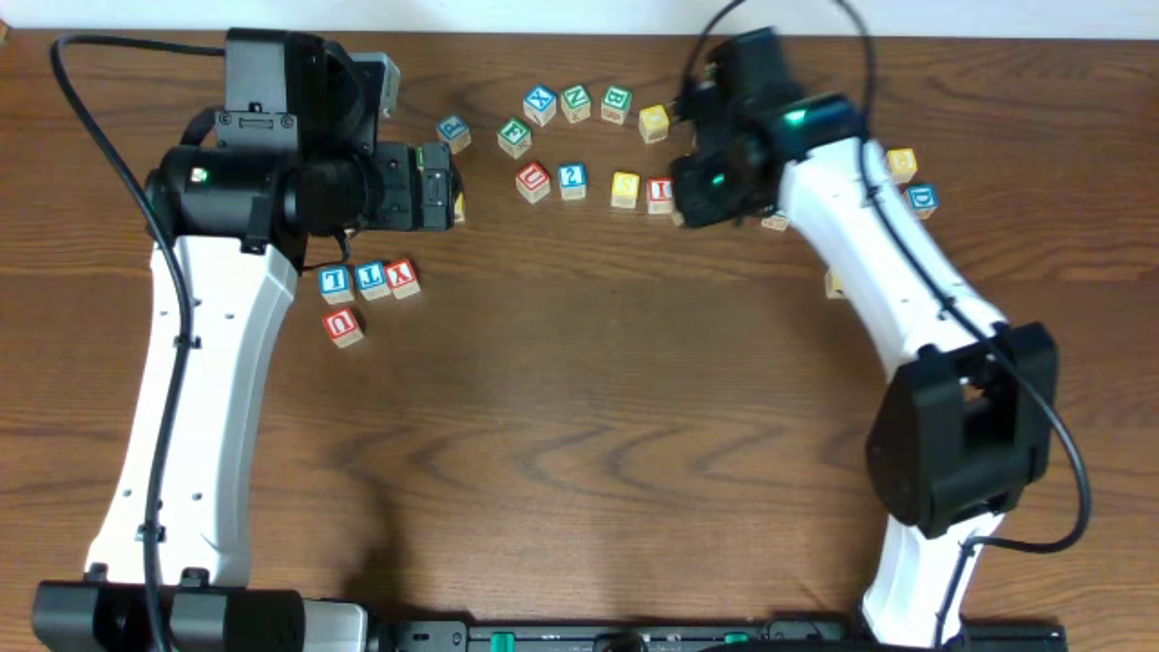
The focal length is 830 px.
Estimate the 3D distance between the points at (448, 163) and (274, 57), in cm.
16.7
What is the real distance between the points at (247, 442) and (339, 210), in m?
0.192
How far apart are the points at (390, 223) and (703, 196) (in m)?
0.298
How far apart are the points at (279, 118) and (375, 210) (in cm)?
13.6
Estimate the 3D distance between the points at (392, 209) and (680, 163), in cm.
28.0
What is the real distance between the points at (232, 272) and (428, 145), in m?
0.236
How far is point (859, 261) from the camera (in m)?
0.534
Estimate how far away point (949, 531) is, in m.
0.539
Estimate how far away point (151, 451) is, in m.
0.406
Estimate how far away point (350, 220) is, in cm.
60.1
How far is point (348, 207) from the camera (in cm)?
58.1
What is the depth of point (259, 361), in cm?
45.7
